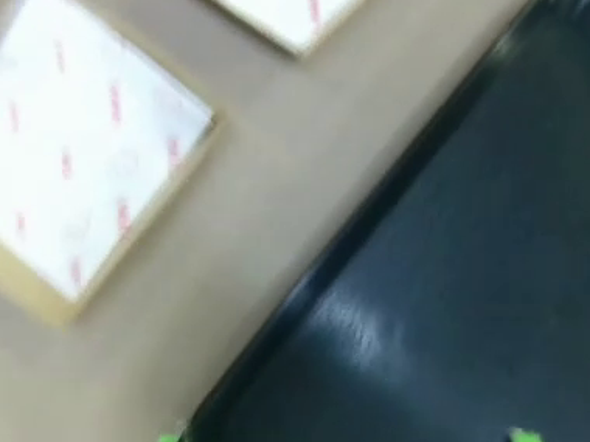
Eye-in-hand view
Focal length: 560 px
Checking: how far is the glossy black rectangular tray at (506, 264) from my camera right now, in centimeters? around 32.1 cm
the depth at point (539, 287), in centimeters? around 32.3 cm
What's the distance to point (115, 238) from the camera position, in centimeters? around 30.4 cm
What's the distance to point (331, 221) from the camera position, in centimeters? around 31.7 cm
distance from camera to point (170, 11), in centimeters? around 31.3 cm
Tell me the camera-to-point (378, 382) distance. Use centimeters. around 31.0 cm
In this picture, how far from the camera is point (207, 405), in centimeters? around 27.7 cm
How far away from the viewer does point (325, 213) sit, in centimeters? around 31.7 cm
